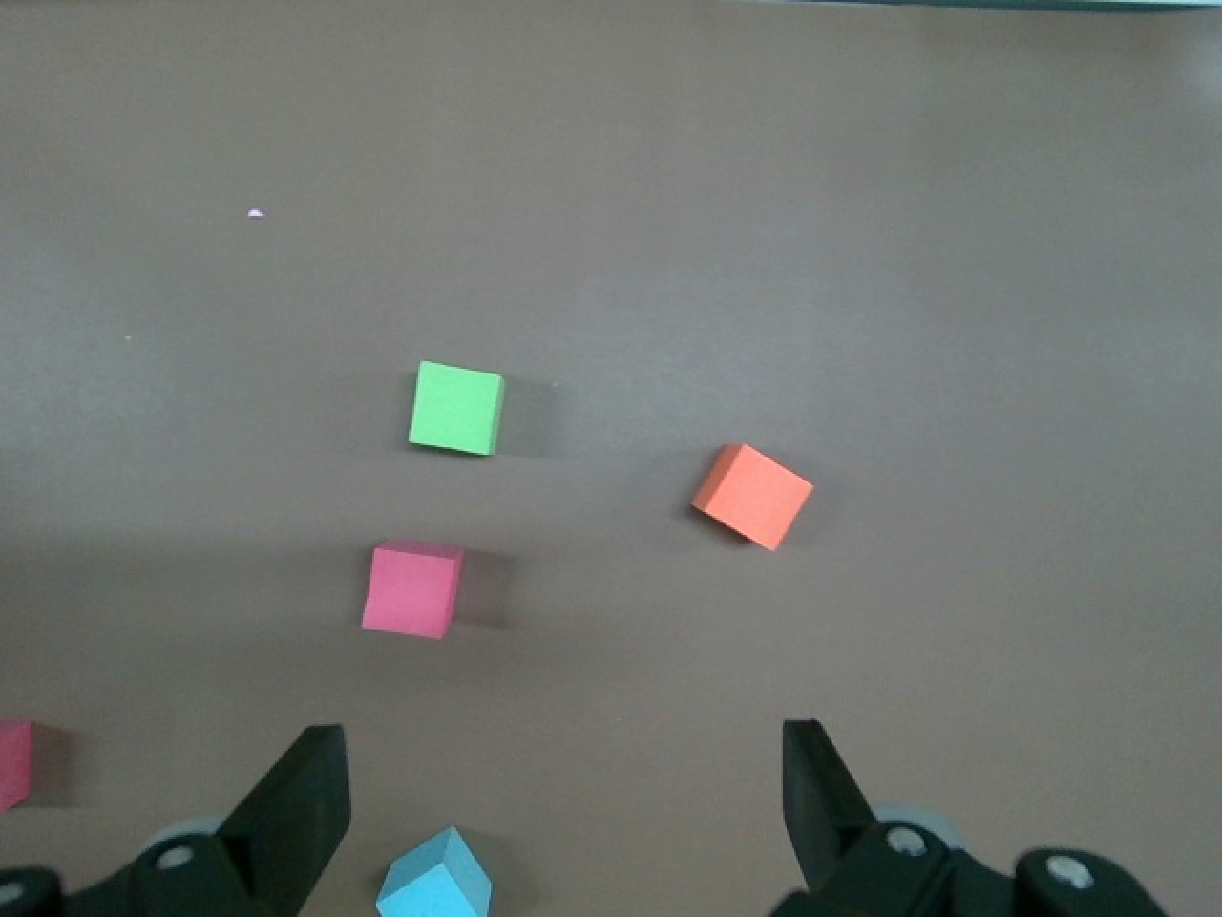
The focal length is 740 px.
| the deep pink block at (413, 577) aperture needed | 6.2 cm |
